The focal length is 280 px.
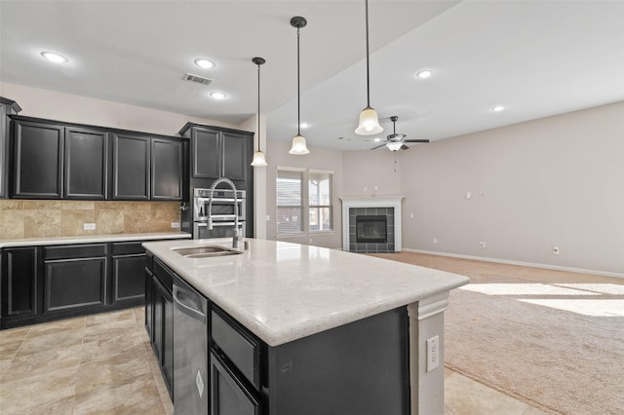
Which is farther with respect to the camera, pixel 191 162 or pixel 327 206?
pixel 327 206

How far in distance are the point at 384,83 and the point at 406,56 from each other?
2.12 feet

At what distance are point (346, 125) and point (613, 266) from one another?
513 cm

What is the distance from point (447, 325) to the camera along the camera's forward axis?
2.81m

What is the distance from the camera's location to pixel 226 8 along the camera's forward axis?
2133mm

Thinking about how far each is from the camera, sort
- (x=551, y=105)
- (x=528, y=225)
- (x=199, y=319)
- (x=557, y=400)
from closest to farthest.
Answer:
(x=199, y=319) → (x=557, y=400) → (x=551, y=105) → (x=528, y=225)

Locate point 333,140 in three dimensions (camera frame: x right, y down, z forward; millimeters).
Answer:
(536, -1633, 6945)

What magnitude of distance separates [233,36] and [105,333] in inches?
119

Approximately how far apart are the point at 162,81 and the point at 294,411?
3646 millimetres

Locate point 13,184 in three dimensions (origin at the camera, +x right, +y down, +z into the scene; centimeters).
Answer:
(-321, -25, 305)

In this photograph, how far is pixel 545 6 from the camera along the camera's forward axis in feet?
7.82

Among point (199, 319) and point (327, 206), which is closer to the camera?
point (199, 319)

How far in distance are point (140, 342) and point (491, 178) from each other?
675 centimetres

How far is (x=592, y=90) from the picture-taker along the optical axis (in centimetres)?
407

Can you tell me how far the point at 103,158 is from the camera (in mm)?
3531

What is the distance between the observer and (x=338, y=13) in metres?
2.17

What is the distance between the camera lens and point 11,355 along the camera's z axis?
233 cm

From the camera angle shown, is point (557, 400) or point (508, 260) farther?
point (508, 260)

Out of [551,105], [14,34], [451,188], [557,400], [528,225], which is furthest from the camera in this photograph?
[451,188]

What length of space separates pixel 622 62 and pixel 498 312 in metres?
3.25

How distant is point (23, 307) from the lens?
2900 mm

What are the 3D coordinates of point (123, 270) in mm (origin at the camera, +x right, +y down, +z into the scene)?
(-2216, 739, 3336)

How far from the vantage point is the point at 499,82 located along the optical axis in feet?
12.5
